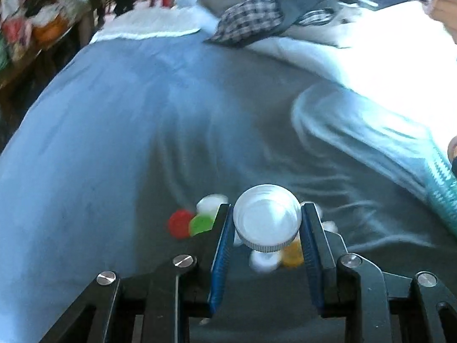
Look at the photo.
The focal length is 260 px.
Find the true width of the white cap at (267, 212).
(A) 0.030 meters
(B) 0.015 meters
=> (A)
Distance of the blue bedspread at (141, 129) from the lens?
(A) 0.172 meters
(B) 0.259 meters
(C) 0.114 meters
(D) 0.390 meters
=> (D)
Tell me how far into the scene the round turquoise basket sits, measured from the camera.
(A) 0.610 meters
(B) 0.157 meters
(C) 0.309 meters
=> (C)
